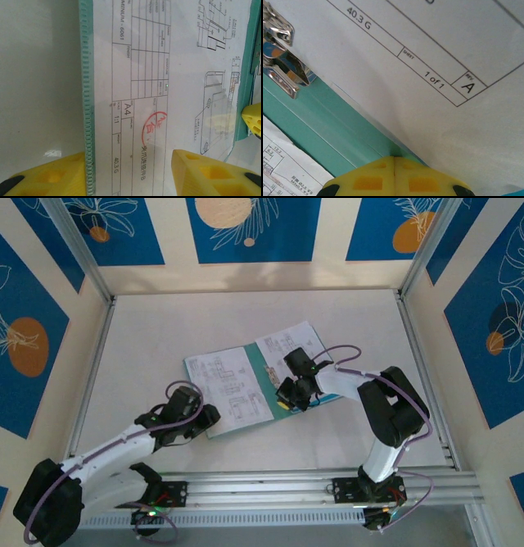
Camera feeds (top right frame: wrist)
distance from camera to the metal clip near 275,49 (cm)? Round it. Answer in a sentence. The metal clip near 275,49 is at a depth of 7 centimeters.
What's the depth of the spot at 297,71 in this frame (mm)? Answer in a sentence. The spot at 297,71 lies at roughly 72 millimeters from the camera.
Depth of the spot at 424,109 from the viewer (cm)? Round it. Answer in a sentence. The z-distance from the camera to the spot at 424,109 is 6 centimeters.
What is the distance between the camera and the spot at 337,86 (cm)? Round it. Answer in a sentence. The camera sees the spot at 337,86 at a depth of 7 centimeters.
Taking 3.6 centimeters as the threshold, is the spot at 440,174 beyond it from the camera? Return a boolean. true
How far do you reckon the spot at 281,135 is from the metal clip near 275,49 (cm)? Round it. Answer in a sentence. The real-world distance between the spot at 281,135 and the metal clip near 275,49 is approximately 6 centimeters.
